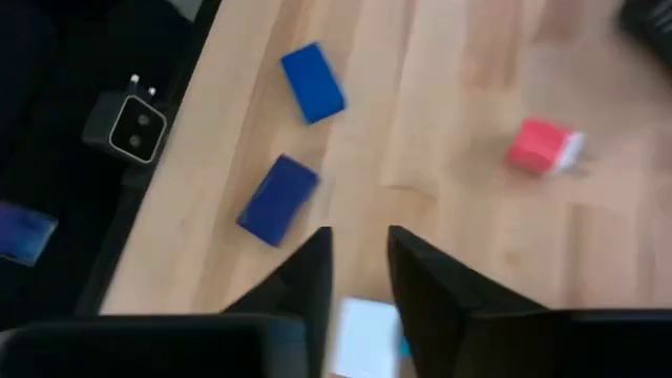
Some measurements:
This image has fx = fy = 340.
- What is the distance that the fingertips are from the white block at [362, 336]?
- 12.0 centimeters, roughly.
